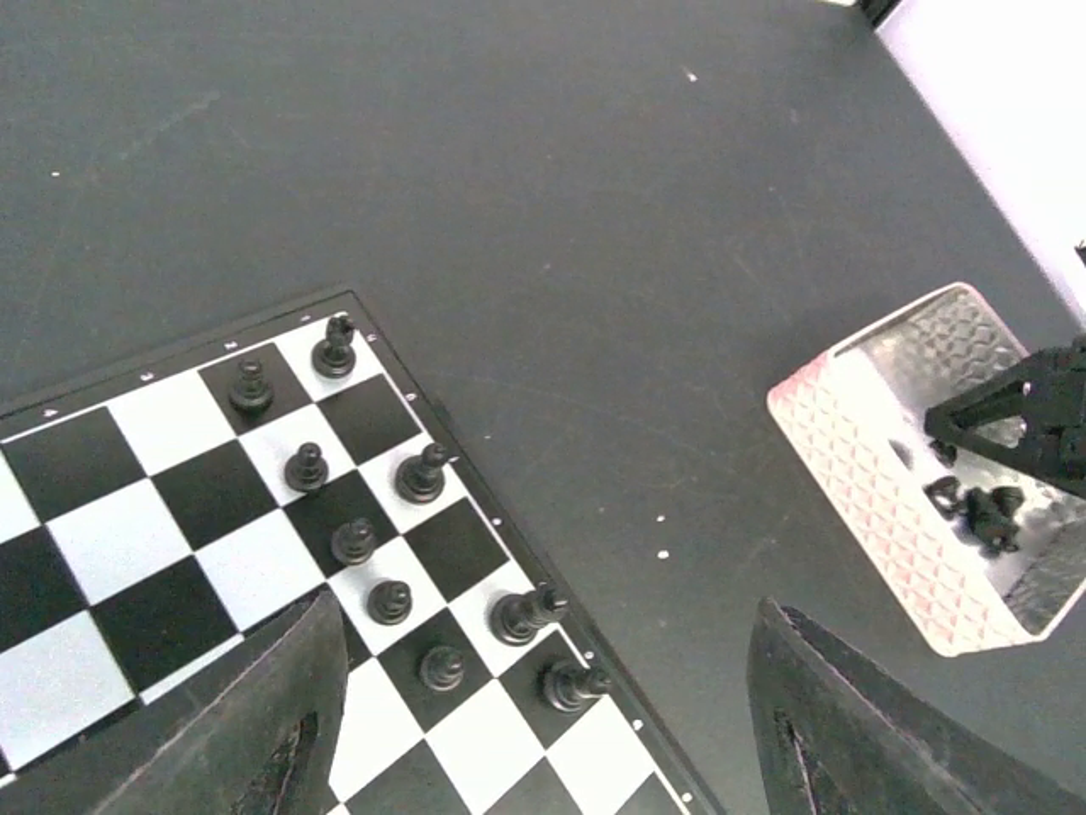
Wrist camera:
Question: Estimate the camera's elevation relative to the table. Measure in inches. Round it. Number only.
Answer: 10

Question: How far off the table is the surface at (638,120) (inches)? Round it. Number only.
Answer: 0

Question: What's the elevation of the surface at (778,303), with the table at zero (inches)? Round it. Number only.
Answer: 0

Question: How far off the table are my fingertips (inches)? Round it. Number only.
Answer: 7

